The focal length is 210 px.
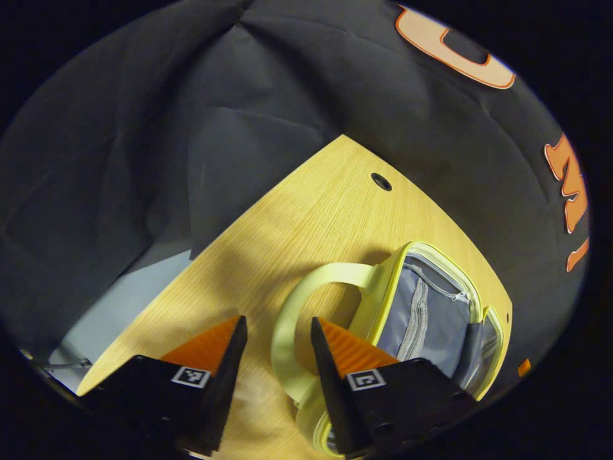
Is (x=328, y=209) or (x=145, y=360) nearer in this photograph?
(x=145, y=360)

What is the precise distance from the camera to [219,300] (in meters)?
0.16

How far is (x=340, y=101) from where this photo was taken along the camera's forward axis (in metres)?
0.42

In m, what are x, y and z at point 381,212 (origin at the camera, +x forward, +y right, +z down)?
(0.351, 0.136, -0.036)

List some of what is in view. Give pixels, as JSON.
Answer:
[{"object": "zipped mesh pocket", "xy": [417, 313]}]

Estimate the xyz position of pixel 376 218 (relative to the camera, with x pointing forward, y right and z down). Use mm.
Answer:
(332, 119, -22)

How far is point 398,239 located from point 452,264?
4.28 inches

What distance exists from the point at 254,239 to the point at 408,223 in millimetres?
304

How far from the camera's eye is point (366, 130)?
45.4cm

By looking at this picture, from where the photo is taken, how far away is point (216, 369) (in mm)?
67

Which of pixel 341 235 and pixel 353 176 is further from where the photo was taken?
pixel 353 176

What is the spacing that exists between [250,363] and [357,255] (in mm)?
192

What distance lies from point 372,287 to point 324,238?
0.10 m

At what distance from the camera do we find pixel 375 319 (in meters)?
0.15

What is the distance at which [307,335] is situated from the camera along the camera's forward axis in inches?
6.69

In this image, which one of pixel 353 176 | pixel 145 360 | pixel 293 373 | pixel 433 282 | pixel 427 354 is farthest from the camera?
pixel 353 176

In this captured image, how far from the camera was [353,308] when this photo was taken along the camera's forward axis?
0.677ft

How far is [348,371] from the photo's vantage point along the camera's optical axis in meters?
0.07
